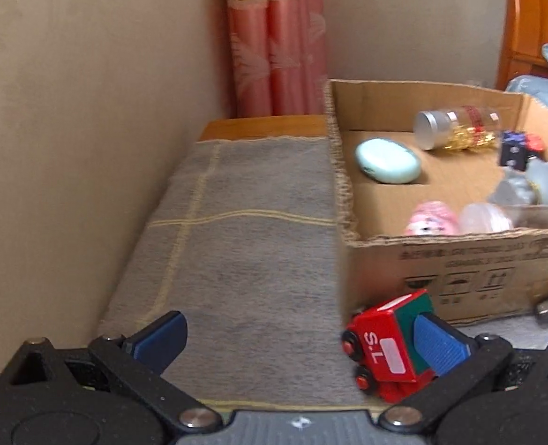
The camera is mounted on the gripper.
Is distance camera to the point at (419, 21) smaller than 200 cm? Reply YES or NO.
YES
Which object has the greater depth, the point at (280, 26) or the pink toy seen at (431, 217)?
The point at (280, 26)
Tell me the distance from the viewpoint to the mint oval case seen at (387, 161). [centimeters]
27.7 cm
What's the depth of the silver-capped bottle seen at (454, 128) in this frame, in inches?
11.9 in
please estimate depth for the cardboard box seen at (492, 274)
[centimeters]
16.1 cm
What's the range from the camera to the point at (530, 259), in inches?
6.0 in
